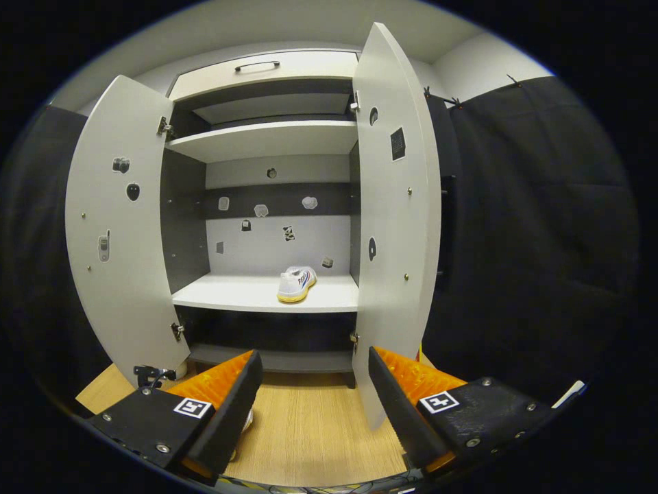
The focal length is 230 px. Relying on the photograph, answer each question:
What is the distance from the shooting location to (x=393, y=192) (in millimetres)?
268

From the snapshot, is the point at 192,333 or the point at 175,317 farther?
the point at 192,333

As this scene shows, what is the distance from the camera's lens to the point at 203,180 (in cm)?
65.6

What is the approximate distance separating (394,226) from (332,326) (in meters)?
0.553

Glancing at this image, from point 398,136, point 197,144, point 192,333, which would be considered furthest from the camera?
point 192,333

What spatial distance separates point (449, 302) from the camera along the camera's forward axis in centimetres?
97.1

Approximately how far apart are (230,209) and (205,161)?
0.731ft

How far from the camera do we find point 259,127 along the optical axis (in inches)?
16.48

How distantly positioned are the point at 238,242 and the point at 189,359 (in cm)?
48.8

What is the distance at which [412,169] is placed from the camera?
20.8 cm

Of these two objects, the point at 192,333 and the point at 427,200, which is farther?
the point at 192,333

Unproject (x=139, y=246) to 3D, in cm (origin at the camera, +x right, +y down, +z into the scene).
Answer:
(-41.1, -0.4, 34.2)

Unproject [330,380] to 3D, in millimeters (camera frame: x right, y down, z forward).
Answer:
(13, 466, 556)

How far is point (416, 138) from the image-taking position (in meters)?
0.186

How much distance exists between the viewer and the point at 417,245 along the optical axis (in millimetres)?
210

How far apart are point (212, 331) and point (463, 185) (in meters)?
1.281

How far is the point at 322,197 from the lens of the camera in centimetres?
73.5

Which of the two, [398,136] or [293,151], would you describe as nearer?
[398,136]

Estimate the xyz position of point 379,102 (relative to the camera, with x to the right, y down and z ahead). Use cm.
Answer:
(8.6, -25.7, 26.5)

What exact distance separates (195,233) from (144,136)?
41.4 centimetres

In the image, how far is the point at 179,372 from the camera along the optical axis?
43.0cm

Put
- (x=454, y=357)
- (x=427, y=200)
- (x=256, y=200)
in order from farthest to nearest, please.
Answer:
1. (x=454, y=357)
2. (x=256, y=200)
3. (x=427, y=200)

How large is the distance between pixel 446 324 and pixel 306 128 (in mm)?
1148
